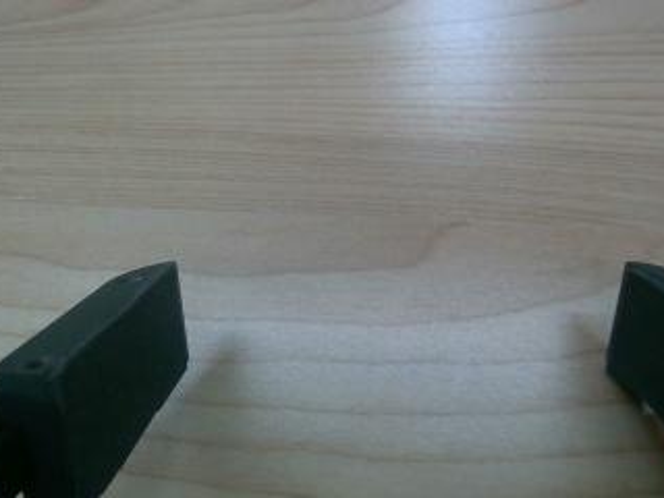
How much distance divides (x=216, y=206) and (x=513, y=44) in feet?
0.350

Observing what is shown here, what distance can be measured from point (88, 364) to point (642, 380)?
8.8cm

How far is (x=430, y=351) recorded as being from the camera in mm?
98

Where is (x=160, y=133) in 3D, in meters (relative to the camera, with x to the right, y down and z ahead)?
(-0.052, -0.035, 0.140)

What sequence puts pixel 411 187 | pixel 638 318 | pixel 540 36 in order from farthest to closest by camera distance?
pixel 540 36, pixel 411 187, pixel 638 318

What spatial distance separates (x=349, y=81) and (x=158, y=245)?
0.076 m

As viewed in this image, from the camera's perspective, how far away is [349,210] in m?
0.118

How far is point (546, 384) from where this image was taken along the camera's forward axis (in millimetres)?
92

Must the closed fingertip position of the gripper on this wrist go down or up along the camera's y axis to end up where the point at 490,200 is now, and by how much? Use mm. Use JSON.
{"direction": "up", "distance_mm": 21}

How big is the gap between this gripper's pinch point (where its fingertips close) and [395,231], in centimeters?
1.3

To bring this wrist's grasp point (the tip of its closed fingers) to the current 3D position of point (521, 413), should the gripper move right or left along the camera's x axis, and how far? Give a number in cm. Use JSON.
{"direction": "right", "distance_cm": 2.4}

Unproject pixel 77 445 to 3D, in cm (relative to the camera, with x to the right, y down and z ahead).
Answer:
(-3.3, 2.6, 6.0)

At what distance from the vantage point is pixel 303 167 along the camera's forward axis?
0.417 ft

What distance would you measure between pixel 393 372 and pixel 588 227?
6.1cm

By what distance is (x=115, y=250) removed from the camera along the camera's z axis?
0.121m

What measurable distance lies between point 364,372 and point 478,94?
0.294 feet

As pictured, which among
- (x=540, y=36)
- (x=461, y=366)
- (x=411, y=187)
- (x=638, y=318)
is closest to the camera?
(x=638, y=318)

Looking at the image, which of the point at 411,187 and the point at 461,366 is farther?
the point at 411,187

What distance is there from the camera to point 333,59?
147mm

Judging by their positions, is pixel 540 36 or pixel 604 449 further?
pixel 540 36

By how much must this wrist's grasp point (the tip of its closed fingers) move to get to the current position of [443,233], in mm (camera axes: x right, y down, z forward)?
(13, -12, 0)

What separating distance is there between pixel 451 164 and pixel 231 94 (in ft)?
0.240

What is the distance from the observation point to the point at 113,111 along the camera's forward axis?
147 mm

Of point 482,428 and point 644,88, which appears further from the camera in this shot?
point 644,88

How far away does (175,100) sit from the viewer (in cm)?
14.6

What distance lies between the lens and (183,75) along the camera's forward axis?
151mm

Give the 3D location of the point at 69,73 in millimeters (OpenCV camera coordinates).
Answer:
(-89, -60, 158)
